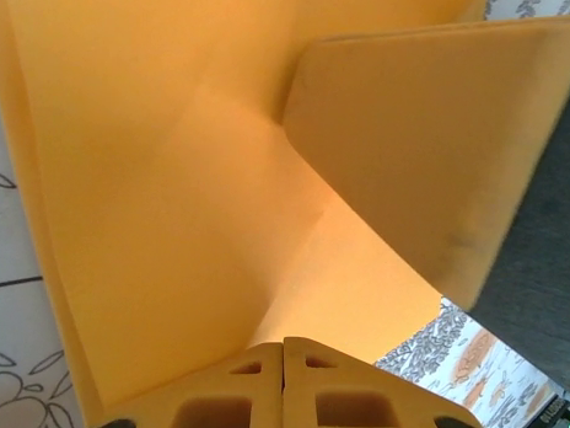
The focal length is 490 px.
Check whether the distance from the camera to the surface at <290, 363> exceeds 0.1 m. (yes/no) No
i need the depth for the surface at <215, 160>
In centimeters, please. 7.5 cm
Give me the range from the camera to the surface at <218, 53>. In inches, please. 2.6 in
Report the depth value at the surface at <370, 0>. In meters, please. 0.081 m
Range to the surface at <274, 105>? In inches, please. 3.0 in
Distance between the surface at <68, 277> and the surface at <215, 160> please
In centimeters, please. 2.7 cm
